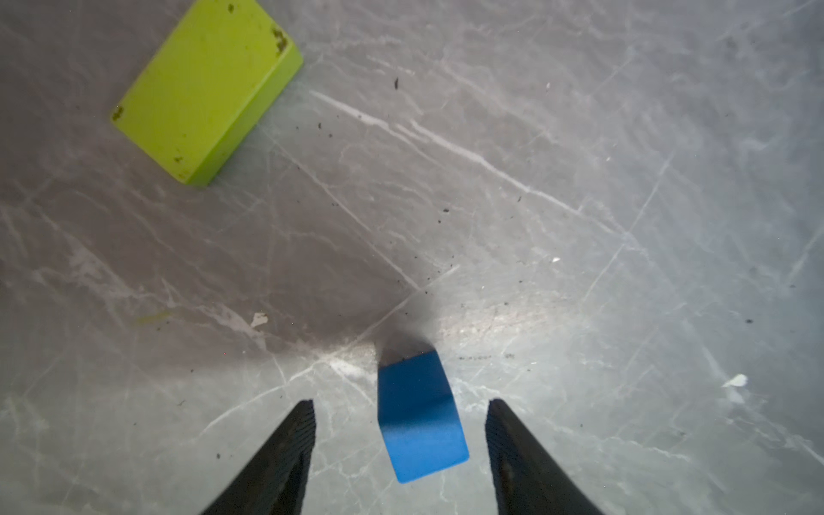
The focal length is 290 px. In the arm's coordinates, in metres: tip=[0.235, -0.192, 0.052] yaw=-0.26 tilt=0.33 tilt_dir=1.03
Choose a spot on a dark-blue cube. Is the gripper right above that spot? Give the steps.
Dark-blue cube: at (418, 415)
Going straight down, the gripper lands at: (390, 354)
Offset right in the picture ~ 0.010 m
Offset up in the picture ~ -0.009 m
Picture right, in the arm's axes = (cos(yaw), sin(yaw)) = (cos(-0.26), sin(-0.26)) = (0.966, -0.257)
Picture up, in the arm's axes = (-sin(yaw), cos(yaw)) = (0.257, 0.966)
Move = offset right * picture right + offset up * picture up = 0.010 * (0.966, -0.257) + (-0.009) * (0.257, 0.966) = (0.007, -0.011) m
Goal = tip + move = (0.235, -0.192) + (0.007, -0.011) = (0.242, -0.203) m
Distance to move = sqrt(0.007**2 + (-0.011)**2) = 0.013 m
Lined up (within 0.02 m)? 0.013 < 0.02, so yes
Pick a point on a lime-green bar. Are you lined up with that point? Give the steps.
Lime-green bar: at (202, 89)
Going straight down, the gripper lands at: (390, 354)
Offset right in the picture ~ -0.063 m
Offset up in the picture ~ 0.100 m
Picture right, in the arm's axes = (cos(yaw), sin(yaw)) = (cos(-0.26), sin(-0.26)) = (0.966, -0.257)
Picture up, in the arm's axes = (-sin(yaw), cos(yaw)) = (0.257, 0.966)
Move = offset right * picture right + offset up * picture up = -0.063 * (0.966, -0.257) + 0.100 * (0.257, 0.966) = (-0.035, 0.113) m
Goal = tip + move = (0.235, -0.192) + (-0.035, 0.113) = (0.200, -0.079) m
Distance to move = sqrt((-0.035)**2 + 0.113**2) = 0.118 m
Lined up (within 0.02 m)? 0.118 >= 0.02, so no
